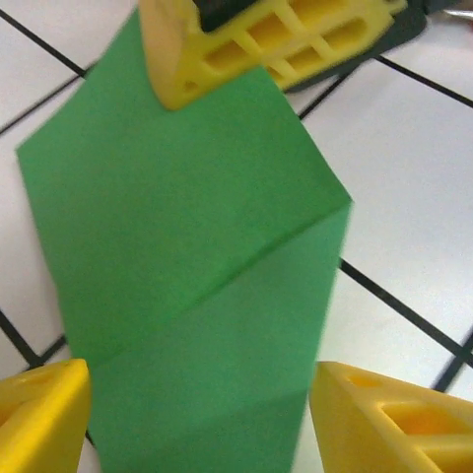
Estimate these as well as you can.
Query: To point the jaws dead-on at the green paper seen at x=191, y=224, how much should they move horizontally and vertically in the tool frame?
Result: left 0.2cm; up 2.9cm
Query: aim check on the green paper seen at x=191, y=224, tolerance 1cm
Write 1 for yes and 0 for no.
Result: 0
